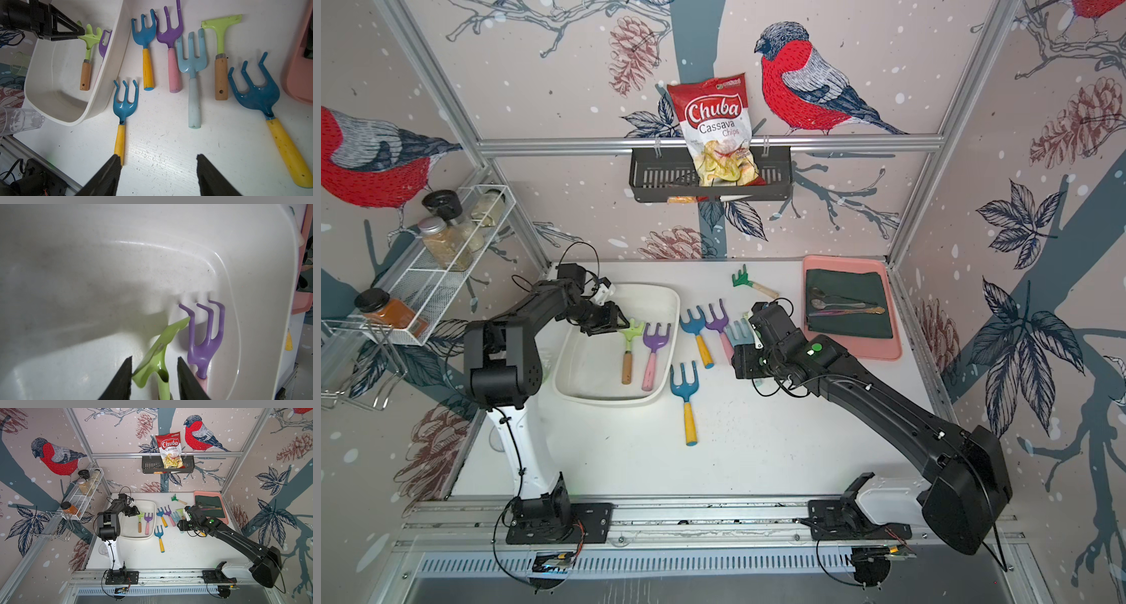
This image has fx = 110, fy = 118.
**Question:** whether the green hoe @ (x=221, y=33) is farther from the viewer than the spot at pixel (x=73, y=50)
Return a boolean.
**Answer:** False

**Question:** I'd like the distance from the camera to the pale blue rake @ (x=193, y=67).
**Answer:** The depth is 25.0 cm.

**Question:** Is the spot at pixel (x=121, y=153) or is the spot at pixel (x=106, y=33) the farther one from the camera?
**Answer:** The spot at pixel (x=106, y=33), it's more distant.

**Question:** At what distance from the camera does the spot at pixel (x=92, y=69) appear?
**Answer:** That's 35.1 cm.

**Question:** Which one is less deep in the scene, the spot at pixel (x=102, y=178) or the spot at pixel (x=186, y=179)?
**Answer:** Should be the spot at pixel (x=102, y=178).

